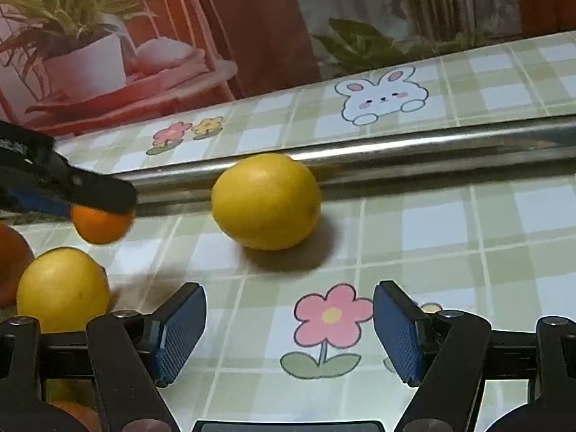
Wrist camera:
Prompt: how wide the lemon at (265, 201) is in m? Answer in JSON.
Response: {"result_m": 0.061}

Prompt: Please compute the straight-line distance between the lemon at (265, 201) and the metal rod at (461, 149). In m, please. Answer in JSON.
Response: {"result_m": 0.115}

Prompt: What distance is the lemon at (265, 201) from the camera at in m? Answer in JSON.
Response: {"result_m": 0.248}

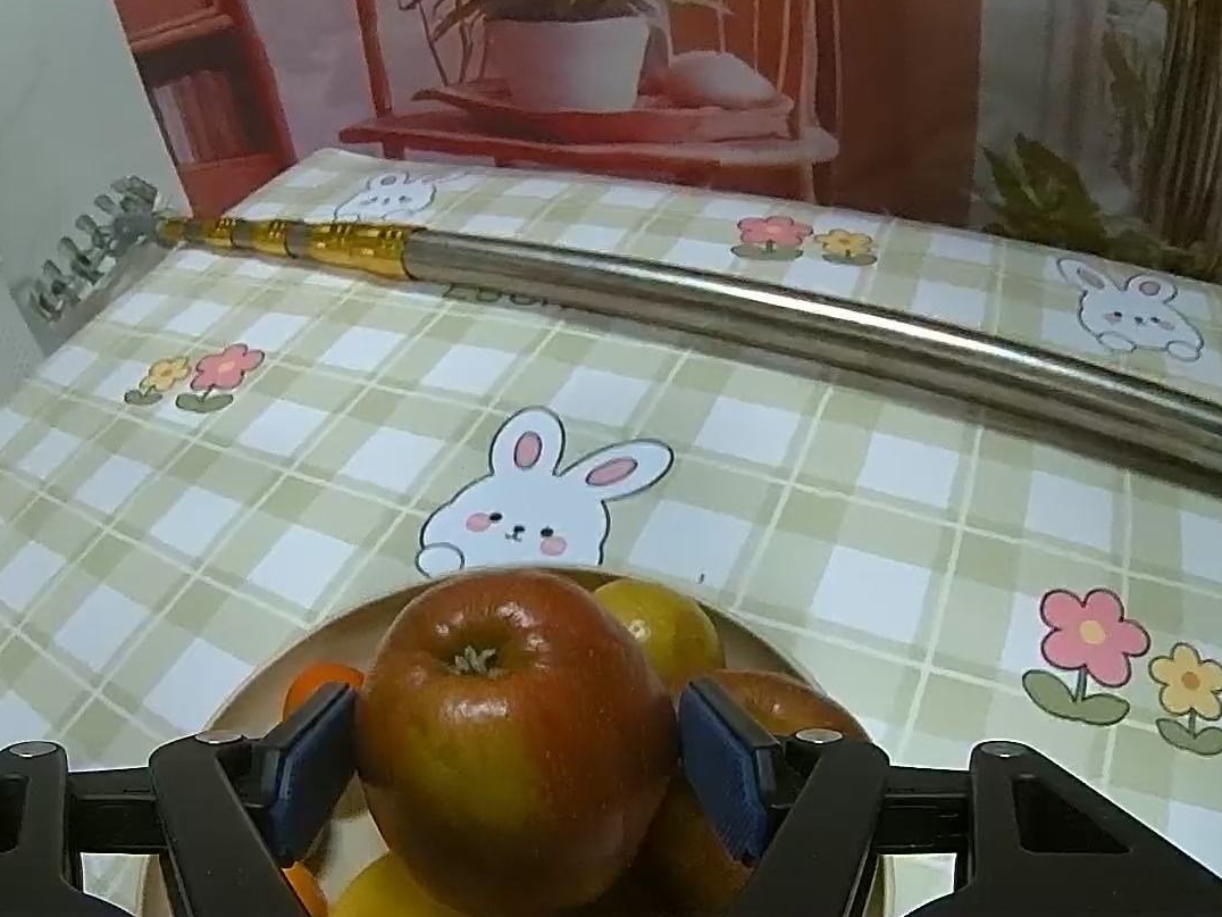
Prompt: how wide the big red apple at (517, 732) is in m? Answer in JSON.
Response: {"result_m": 0.049}

Prompt: What distance is the big red apple at (517, 732) from the camera at in m? Answer in JSON.
Response: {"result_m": 0.114}

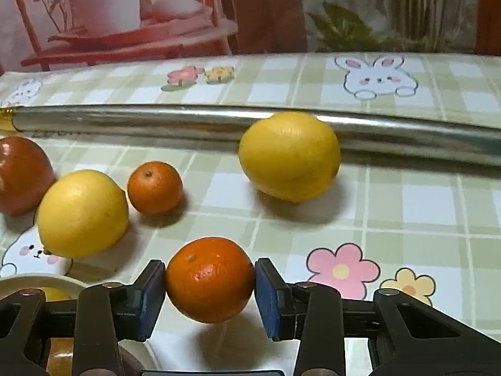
Prompt: how wide the tiny mandarin at (211, 274) is in m? Answer in JSON.
Response: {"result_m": 0.032}

Prompt: What distance is the tiny mandarin at (211, 274) from the camera at in m? Answer in JSON.
Response: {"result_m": 0.128}

